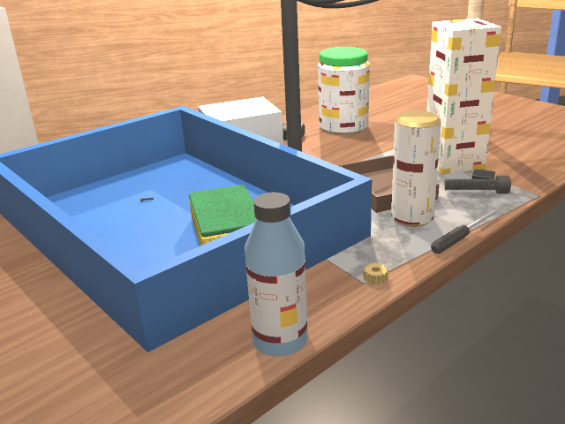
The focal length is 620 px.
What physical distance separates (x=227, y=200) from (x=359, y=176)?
165 millimetres

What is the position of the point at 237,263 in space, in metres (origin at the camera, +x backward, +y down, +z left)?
(-0.604, 0.050, 0.044)

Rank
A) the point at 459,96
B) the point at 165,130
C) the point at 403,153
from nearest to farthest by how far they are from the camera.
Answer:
the point at 403,153 → the point at 459,96 → the point at 165,130

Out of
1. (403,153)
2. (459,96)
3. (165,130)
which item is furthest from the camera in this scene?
(165,130)

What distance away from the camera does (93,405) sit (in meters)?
0.51

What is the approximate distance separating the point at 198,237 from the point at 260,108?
324mm

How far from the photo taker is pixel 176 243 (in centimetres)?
73.6

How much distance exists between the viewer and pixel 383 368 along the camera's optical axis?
1.62 m

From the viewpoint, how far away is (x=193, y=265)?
56.9 cm

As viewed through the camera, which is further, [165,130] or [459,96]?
[165,130]

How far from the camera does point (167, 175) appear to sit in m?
0.92

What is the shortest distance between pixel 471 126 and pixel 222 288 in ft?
1.50

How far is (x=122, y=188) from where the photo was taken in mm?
882

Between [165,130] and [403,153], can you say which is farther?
[165,130]

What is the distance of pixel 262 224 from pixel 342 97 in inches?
21.78

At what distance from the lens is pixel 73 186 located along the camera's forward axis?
0.89 meters

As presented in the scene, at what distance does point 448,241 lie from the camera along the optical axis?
69.1 centimetres

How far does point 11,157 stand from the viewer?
818mm

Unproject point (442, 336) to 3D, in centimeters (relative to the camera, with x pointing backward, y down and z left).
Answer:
(-171.7, 35.3, -45.3)

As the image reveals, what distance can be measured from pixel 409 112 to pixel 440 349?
1.11 m

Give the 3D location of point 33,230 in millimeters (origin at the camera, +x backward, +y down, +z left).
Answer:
(-734, 22, 291)

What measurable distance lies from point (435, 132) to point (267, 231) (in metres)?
0.29
